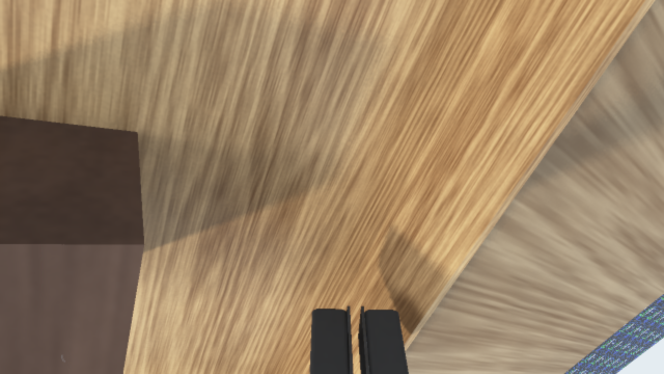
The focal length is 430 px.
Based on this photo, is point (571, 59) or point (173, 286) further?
point (173, 286)

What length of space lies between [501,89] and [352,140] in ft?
0.124

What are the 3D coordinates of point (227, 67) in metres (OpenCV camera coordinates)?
(-0.021, -0.025, 0.089)

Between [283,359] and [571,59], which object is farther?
[283,359]

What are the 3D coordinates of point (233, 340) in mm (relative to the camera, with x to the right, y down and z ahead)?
(-33, 52, 146)

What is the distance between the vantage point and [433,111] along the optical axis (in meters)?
0.117

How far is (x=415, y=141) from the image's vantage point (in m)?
0.121

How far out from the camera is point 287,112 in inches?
3.97

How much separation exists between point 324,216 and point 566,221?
0.390ft

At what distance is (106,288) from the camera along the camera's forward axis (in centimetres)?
6.8

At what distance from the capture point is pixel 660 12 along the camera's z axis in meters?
0.130

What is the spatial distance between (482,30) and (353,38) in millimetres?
35

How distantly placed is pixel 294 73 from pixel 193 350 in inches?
3.86

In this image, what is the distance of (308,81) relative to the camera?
0.321 ft

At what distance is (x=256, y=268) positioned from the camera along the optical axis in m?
0.129

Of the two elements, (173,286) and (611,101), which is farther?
(611,101)

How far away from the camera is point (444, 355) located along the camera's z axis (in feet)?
0.736
